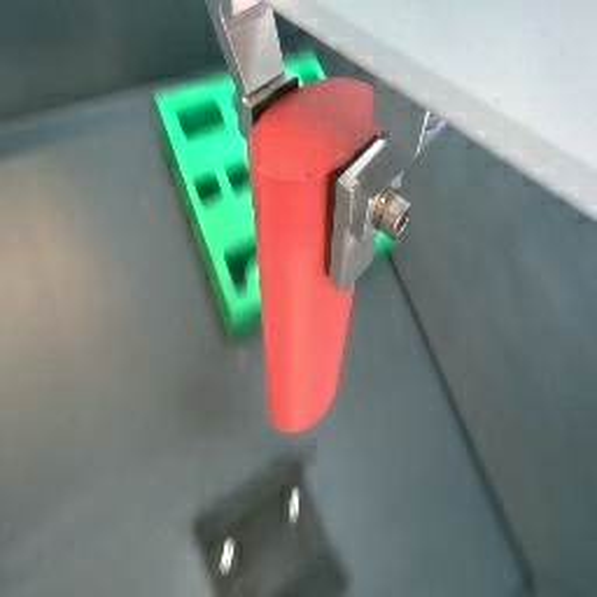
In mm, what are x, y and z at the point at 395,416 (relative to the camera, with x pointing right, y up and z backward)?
(127, -108, -444)

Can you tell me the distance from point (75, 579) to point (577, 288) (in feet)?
1.802

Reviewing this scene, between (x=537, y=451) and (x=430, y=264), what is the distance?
0.203 meters

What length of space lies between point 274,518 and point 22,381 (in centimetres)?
27.4

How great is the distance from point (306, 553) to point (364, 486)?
8.7 cm

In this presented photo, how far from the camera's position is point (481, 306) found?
0.442m

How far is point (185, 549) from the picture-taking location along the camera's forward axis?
0.353m

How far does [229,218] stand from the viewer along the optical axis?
0.411 m

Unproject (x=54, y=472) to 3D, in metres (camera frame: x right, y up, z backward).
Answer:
(-0.227, -0.125, -0.345)

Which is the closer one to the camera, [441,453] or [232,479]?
[232,479]

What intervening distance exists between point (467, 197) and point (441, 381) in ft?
0.586

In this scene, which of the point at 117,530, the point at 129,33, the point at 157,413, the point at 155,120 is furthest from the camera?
the point at 155,120

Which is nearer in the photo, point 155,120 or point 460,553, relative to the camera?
point 460,553

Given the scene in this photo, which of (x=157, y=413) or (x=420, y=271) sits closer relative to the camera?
(x=157, y=413)

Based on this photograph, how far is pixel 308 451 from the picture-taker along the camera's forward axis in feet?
1.339

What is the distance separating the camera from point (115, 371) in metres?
0.384

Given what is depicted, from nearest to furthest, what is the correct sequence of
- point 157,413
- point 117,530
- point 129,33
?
point 117,530, point 157,413, point 129,33

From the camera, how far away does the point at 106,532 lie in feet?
1.120

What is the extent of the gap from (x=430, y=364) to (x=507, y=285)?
0.383 feet

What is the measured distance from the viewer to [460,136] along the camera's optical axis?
17.85 inches

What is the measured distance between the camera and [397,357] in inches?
18.40

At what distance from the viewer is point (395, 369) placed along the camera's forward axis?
46.2cm

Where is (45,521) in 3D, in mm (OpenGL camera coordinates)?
(-227, -155, -333)
